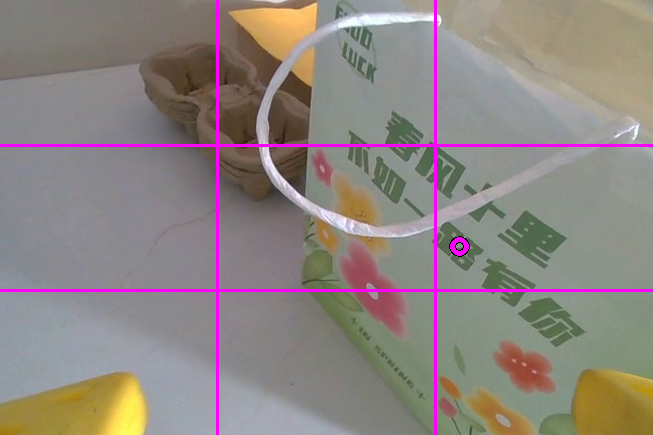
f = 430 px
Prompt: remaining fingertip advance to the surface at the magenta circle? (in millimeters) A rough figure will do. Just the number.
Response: 95

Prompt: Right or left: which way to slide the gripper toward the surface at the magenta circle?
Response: right

